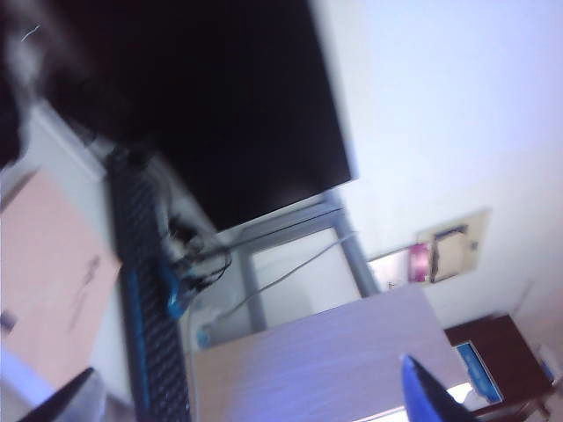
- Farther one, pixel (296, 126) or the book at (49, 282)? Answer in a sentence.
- Pixel (296, 126) sits farther back.
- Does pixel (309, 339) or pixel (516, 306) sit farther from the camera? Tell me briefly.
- Pixel (516, 306), by depth.
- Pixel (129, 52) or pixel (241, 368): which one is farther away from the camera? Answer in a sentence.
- Pixel (241, 368) is farther.
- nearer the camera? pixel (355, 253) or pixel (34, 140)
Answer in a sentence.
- Pixel (34, 140) is in front.
